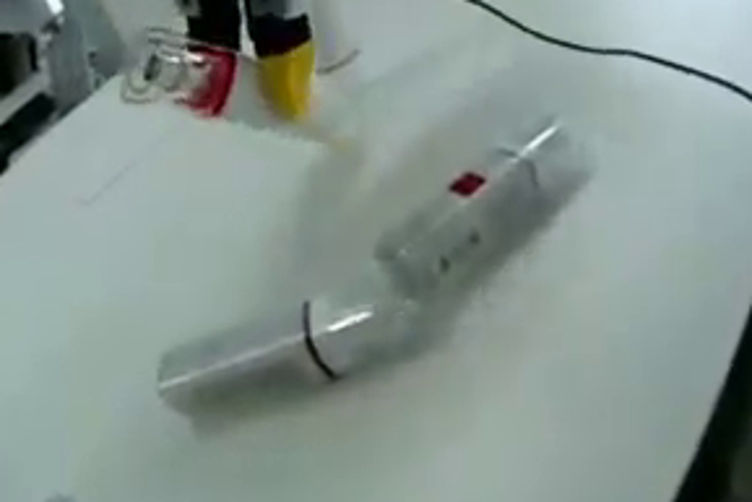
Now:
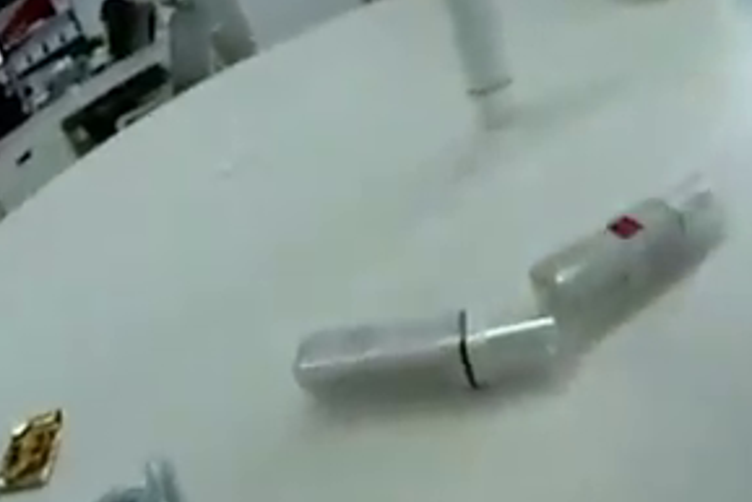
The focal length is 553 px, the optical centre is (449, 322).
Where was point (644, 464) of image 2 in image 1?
[511, 433]
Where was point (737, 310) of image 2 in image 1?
[602, 253]
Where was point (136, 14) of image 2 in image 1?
[14, 46]
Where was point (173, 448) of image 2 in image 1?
[68, 486]
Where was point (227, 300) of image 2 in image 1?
[103, 328]
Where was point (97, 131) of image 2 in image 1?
out of view
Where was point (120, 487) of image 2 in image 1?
out of view
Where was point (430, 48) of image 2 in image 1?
hidden
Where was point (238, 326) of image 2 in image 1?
[114, 352]
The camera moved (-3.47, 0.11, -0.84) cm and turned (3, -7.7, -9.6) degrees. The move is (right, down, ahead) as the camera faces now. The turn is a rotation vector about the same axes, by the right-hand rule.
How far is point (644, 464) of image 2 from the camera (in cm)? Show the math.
Match in image 1: (511, 433)
Lens distortion: too large to triangulate
Depth ≈ 20.1 cm
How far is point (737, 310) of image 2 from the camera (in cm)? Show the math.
Match in image 1: (602, 253)
Lens distortion: too large to triangulate
Depth ≈ 24.3 cm
